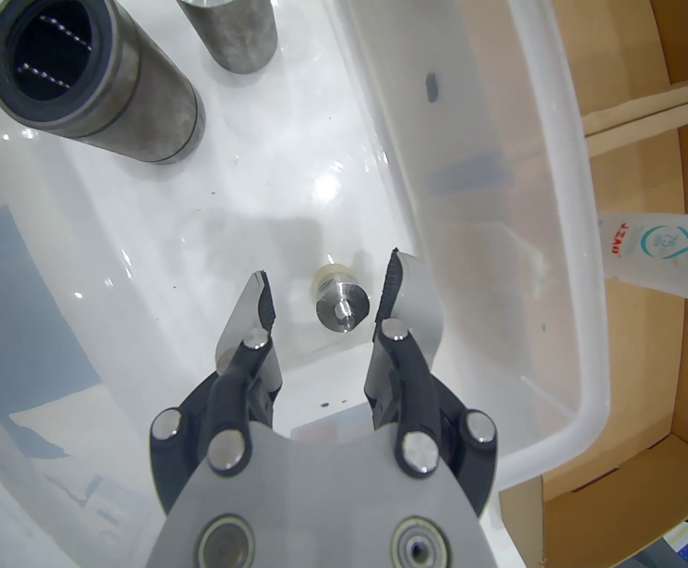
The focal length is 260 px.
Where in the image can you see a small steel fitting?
(342,301)

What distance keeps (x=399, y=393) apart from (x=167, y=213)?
0.155 metres

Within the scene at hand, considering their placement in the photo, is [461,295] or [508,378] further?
[461,295]

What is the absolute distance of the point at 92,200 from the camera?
14.2cm

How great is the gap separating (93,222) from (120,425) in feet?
0.475

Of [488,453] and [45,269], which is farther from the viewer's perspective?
[45,269]

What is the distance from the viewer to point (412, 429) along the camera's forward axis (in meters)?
0.060

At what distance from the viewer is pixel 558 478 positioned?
215mm

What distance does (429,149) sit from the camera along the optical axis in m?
0.112

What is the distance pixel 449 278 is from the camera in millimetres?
141

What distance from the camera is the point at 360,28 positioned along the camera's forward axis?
0.124 meters

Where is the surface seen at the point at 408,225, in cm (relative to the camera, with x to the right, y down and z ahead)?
(4.6, -3.0, 15.5)

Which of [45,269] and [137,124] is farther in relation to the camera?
[45,269]

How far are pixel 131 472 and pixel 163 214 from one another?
0.670ft

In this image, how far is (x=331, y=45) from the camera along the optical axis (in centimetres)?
13.2

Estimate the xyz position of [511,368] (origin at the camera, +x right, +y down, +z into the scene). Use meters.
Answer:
(0.081, 0.042, 0.111)

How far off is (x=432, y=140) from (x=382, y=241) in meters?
0.064

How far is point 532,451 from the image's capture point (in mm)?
82
